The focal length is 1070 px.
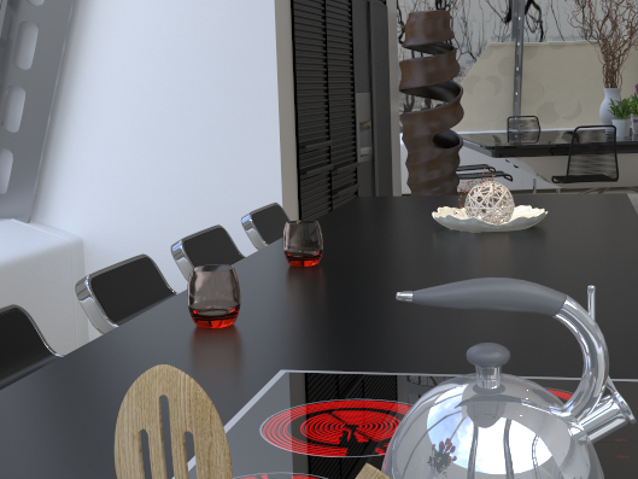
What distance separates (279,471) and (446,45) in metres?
7.15

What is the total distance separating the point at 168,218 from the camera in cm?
486

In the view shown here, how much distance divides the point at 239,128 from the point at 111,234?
801 mm

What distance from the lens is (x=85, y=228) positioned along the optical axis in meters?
4.97

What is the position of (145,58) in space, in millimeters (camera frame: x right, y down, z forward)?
(-781, -813, 4779)

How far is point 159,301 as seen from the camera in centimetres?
277

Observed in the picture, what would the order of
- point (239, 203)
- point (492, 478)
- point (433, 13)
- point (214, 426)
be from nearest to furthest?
point (214, 426) → point (492, 478) → point (239, 203) → point (433, 13)

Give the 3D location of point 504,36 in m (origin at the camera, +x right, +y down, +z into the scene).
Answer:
(2.15, -2.35, 12.32)

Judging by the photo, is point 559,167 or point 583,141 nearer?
point 583,141

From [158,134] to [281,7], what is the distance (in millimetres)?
793

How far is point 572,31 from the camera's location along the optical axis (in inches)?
485

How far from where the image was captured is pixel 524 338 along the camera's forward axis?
1761 millimetres

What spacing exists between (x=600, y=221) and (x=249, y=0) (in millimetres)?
2082

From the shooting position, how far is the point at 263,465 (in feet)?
3.95

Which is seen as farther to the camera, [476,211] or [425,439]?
[476,211]

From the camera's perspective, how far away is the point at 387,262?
2.57 metres

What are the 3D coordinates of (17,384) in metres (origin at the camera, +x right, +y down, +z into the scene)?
(-0.45, 0.21, 1.59)

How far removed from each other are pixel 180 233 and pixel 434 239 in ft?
7.05

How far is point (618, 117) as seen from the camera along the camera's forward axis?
382 inches

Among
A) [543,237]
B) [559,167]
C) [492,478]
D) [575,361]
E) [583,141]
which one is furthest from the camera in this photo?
[559,167]

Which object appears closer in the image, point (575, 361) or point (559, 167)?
point (575, 361)

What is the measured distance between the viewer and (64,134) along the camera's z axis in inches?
194

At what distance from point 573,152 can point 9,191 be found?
5.43 m
